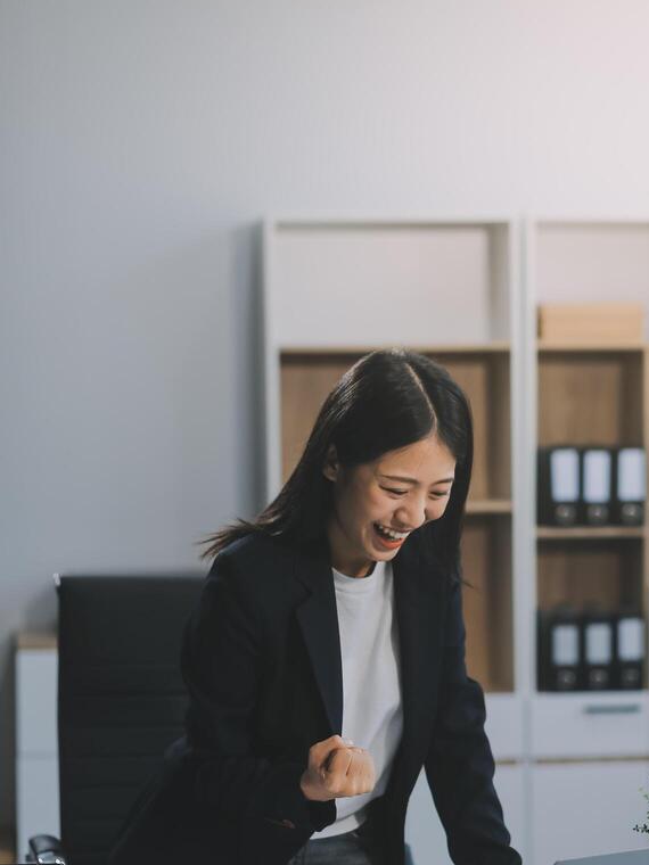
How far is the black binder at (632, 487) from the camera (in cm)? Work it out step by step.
Endpoints: (630, 447), (630, 526)
True size: about 23.8 cm
Size in the image = 526 - 447 = 79 px
Focal length: about 1390 px
Depth = focal length * true size / size in the image = 1390 * 23.8 / 79 = 418.8 cm
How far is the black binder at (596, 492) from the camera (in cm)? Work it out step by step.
Endpoints: (596, 448), (596, 526)
True size: about 23.4 cm
Size in the image = 526 - 448 = 78 px
Depth = focal length * true size / size in the image = 1390 * 23.4 / 78 = 417.0 cm
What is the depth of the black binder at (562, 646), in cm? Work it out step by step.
Endpoints: (559, 610), (559, 692)
True size: about 24.4 cm
Size in the image = 692 - 610 = 82 px
Depth = focal length * true size / size in the image = 1390 * 24.4 / 82 = 413.6 cm
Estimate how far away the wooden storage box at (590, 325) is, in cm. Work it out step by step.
Endpoints: (537, 325), (643, 325)
True size: about 32.4 cm
Size in the image = 643 - 537 = 106 px
Depth = focal length * true size / size in the image = 1390 * 32.4 / 106 = 424.9 cm
